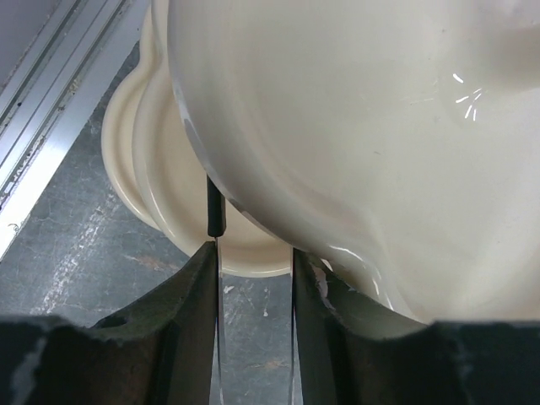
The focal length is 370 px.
(1) How far into the scene is the point at 439,227, counting from the camera in centimetres?
Solution: 12.2 centimeters
(2) Camera-to-point at 506,186 range in centimetres?
Solution: 12.8 centimeters
(3) Which one's nearer, the point at 300,58 or the point at 137,287?
Solution: The point at 300,58
(4) Measure the point at 300,58 to the point at 137,287, straight line. (in centimetres)
Solution: 28.5 centimeters
(5) Which is closer: the point at 180,163, the point at 370,326?
Solution: The point at 370,326
(6) Quick one: depth of the point at 353,145 in centimetres?
Solution: 11.2 centimeters
